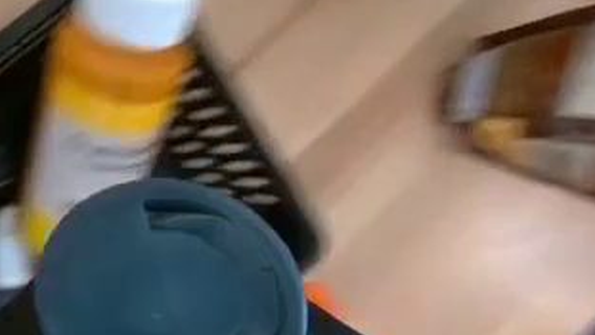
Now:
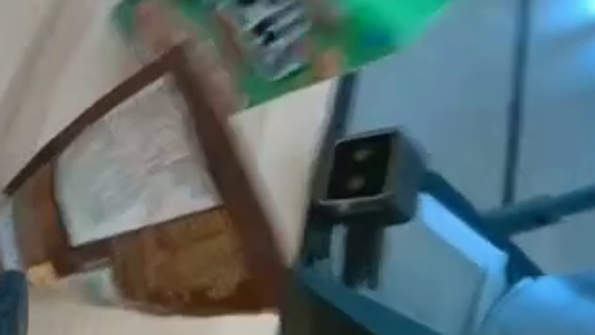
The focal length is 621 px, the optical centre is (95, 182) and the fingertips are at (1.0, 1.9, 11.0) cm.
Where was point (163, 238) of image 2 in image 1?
out of view
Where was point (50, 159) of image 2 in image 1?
[584, 26]
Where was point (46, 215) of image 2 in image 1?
[546, 75]
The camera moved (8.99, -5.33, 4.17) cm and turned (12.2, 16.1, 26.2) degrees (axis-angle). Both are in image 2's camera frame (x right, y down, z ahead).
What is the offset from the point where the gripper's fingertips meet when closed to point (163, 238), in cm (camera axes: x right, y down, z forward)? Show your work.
In image 1: out of view, so can't triangulate
Depth ≈ 18.7 cm
Right of the camera = (x - centre x) * depth / focal length = (163 - 95) * 18.7 / 621 = 2.0 cm
Down from the camera = (y - centre y) * depth / focal length = (238 - 182) * 18.7 / 621 = 1.7 cm
From the fingertips = (right, down, depth) - fingertips = (2.0, 1.7, 18.7) - (1.0, 1.9, 11.0) = (1.0, -0.2, 7.7) cm
Between the fingers? no
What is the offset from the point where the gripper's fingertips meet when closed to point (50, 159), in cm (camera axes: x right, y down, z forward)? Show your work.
In image 1: (584, 26)
Lens distortion: small
Without the rotation = (584, 26) rotated by (-12.2, -16.1, -26.2) degrees = (269, 43)
Disparity in x = 269 - 50 = 219 px
Pixels from centre = 269 - 95 = 174 px
Depth = (focal length * move right - pixels from centre * move ahead) / disparity = (621 * 8.99 - 174 * 4.17) / 219 = (5582.79 - 725.58) / 219 = 4857.21 / 219 = 22.2 cm
Right of the camera = (x - centre x) * depth / focal length = (50 - 95) * 22.2 / 621 = -1.6 cm
Down from the camera = (y - centre y) * depth / focal length = (159 - 182) * 22.2 / 621 = -0.8 cm
From the fingertips = (right, down, depth) - fingertips = (-1.6, -0.8, 22.2) - (1.0, 1.9, 11.0) = (-2.6, -2.7, 11.2) cm
Between the fingers? no
